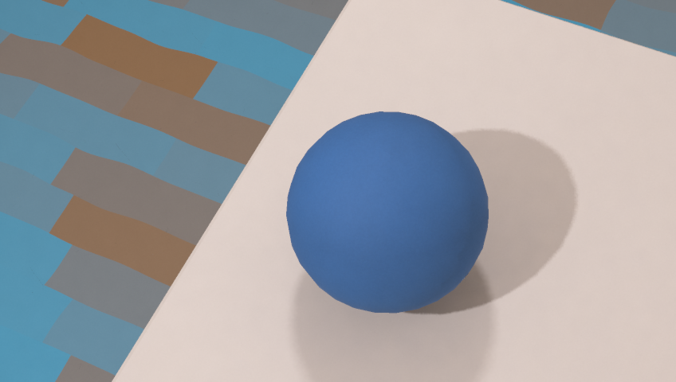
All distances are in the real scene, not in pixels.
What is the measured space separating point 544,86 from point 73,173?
1048mm

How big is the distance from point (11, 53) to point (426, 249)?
49.82 inches

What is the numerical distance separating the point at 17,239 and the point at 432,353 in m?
1.062

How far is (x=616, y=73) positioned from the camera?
466mm

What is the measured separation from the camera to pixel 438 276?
37.9cm

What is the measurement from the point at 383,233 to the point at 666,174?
13.0 centimetres

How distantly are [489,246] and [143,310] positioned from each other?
0.950 m

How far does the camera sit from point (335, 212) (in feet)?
1.221

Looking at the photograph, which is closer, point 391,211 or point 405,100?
point 391,211

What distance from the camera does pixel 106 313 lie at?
133.5 centimetres

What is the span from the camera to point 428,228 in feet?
1.212

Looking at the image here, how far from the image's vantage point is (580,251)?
0.426m

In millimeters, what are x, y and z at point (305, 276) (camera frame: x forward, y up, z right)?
(428, -30, -11)

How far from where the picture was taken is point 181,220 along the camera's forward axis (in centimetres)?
139.3

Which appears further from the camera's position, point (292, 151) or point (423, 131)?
point (292, 151)

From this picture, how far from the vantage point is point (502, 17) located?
485 millimetres

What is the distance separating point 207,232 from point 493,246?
0.103m

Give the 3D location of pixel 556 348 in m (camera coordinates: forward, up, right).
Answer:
(0.407, -0.053, 0.074)

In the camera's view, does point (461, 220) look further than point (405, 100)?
No

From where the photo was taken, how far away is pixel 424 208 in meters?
0.369

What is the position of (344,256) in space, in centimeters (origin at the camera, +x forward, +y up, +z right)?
(37.4, -2.0, 0.2)
